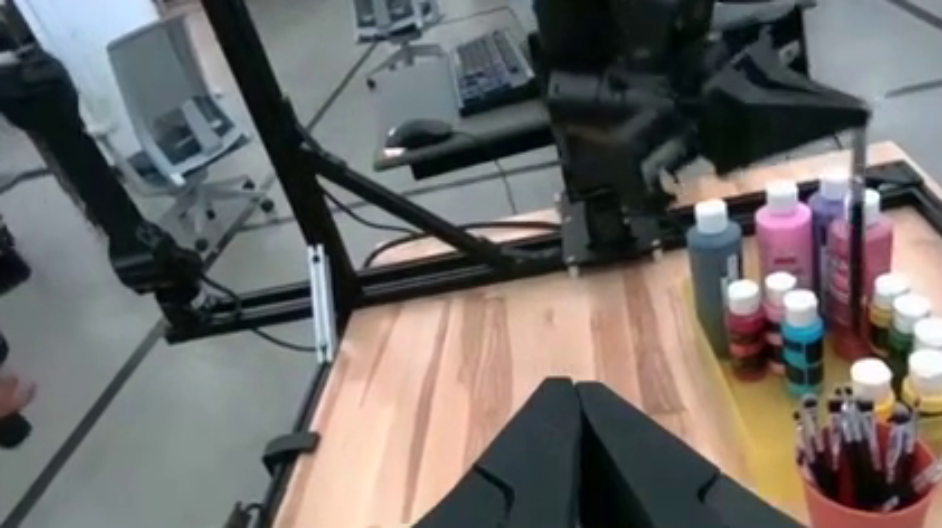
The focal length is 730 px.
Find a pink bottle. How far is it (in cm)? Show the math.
Location: (784, 218)
Opposite edges: (784, 182), (784, 271)
Size in the image = 271 - 182 = 89 px
True size ≈ 8.3 cm
Distance = focal length · true size / size in the image = 730 · 8.3 / 89 = 68.1 cm
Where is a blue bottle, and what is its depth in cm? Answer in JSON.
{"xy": [804, 334], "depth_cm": 62.7}
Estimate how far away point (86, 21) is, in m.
3.690
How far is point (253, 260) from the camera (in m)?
3.158
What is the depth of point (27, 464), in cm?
233.7
